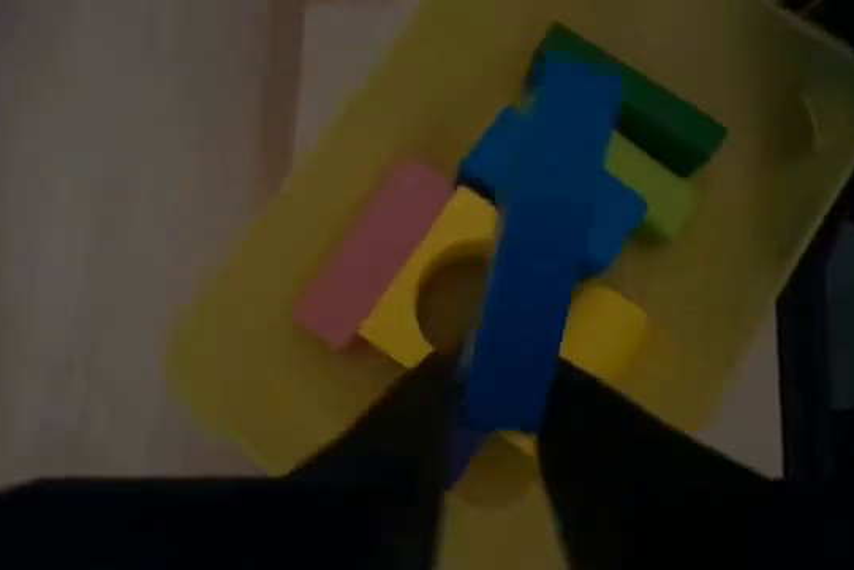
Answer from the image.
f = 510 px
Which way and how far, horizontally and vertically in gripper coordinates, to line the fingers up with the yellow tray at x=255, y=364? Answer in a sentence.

The sideways and vertical offset from the gripper's axis to the yellow tray at x=255, y=364 is 8.3 centimeters to the left and 3.7 centimeters down.

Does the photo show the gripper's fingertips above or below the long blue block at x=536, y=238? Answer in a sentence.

In the photo, the gripper's fingertips are below the long blue block at x=536, y=238.

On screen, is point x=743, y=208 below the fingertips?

No.

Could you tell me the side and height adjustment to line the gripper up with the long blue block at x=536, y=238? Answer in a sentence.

Move 0.4 centimeters to the right and 3.5 centimeters up.

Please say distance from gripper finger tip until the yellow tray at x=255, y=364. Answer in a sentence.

It's 11.8 centimeters.

